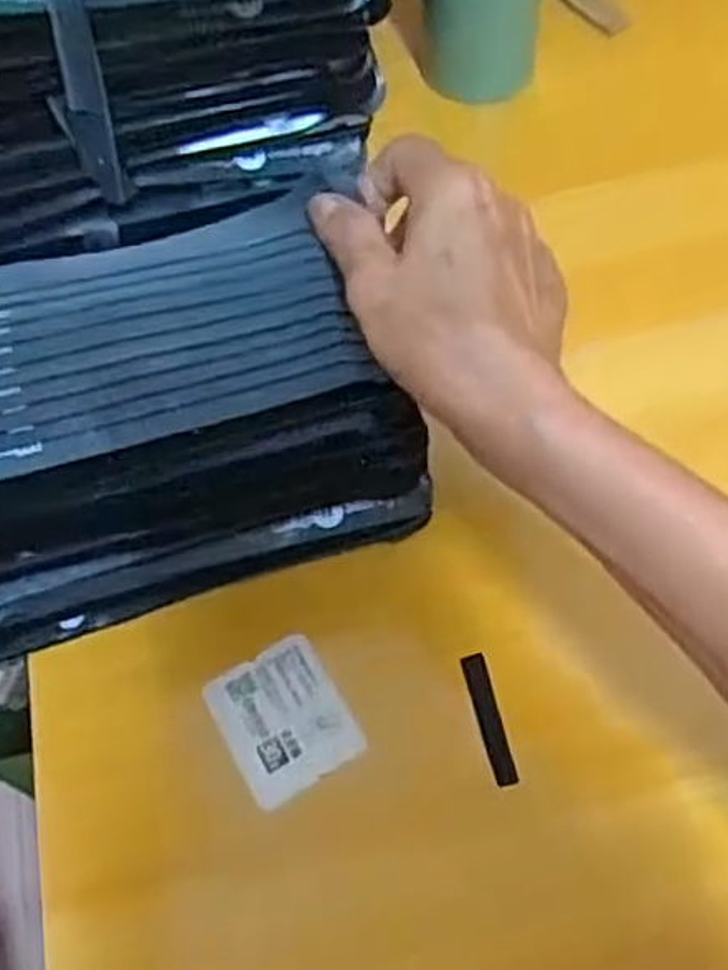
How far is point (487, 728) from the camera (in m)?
0.416
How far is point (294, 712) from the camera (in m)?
0.418
